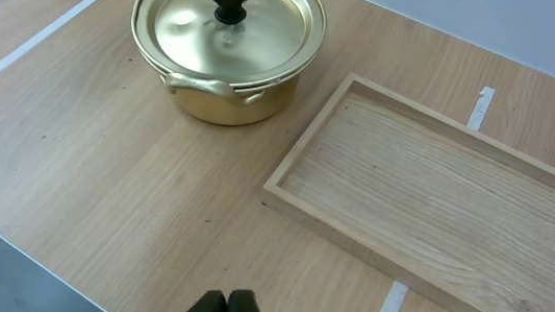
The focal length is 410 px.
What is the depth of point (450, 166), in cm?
36.4
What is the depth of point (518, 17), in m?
0.417
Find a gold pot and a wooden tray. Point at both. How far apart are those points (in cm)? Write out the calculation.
Gold pot: at (231, 74), depth ≈ 32.3 cm
Wooden tray: at (493, 233), depth ≈ 33.3 cm
Difference in the image plane ≈ 25.1 cm
Depth difference = 33.3 - 32.3 = 1.0 cm
Straight-line distance = √(difference in the image plane² + depth difference²) = √(25.1² + 1.0²) = 25.1 cm
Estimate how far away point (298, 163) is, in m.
0.358
